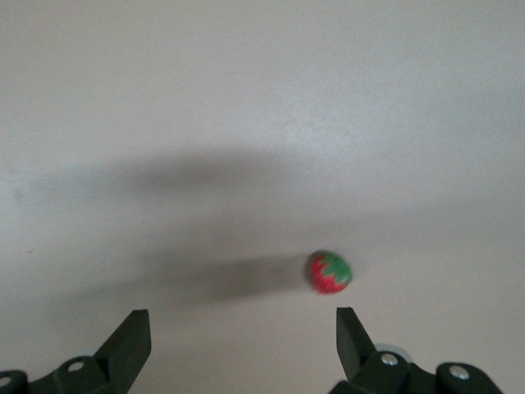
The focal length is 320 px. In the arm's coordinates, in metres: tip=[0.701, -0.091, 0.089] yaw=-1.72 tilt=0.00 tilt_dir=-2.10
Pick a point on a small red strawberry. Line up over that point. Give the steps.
Small red strawberry: pixel (330, 271)
Spot straight below the gripper: (249, 256)
Error right in the image: about 0.063 m
Error up in the image: about -0.007 m
Image right, in the arm's axes = (cos(yaw), sin(yaw)) = (cos(-1.72), sin(-1.72)) = (-0.149, -0.989)
Image up, in the arm's axes = (-sin(yaw), cos(yaw)) = (0.989, -0.149)
Move = error right * image right + error up * image up = 0.063 * (-0.149, -0.989) + (-0.007) * (0.989, -0.149) = (-0.016, -0.061) m
Goal = tip + move = (0.701, -0.091) + (-0.016, -0.061) = (0.685, -0.152) m
Distance to move = sqrt((-0.016)^2 + (-0.061)^2) = 0.063 m
Lined up to begin with (within 0.02 m)? 0.063 >= 0.02, so no
